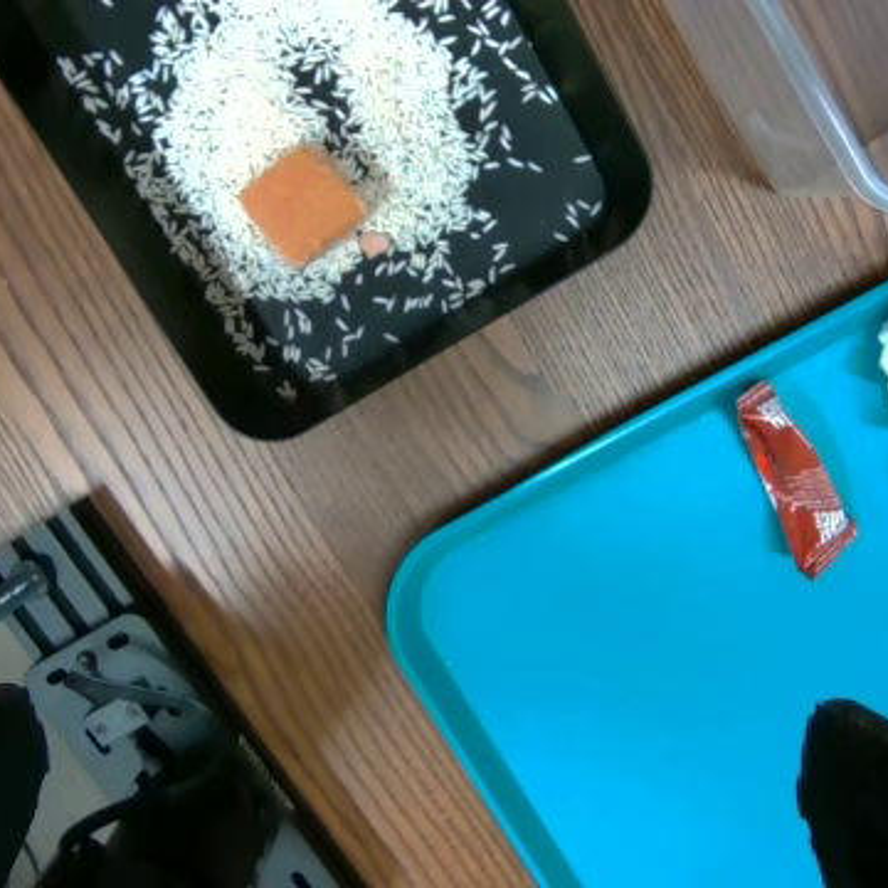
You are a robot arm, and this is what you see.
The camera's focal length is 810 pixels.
Question: The orange cube: offset from the fingertips, in the hand frame?
Answer: 0.045 m left, then 0.020 m up, then 0.244 m forward

Question: Does the direction the gripper faces take it within 0.05 m of the black tray at pixel (588, 131)? Yes or no?
Answer: no

Question: How much more forward travel do the fingers need to be level with the teal tray at pixel (615, 637)?
Answer: 0.220 m

Question: Give the straight-line distance between the red candy wrapper at pixel (820, 529) and the tool tip.
Answer: 0.289 m

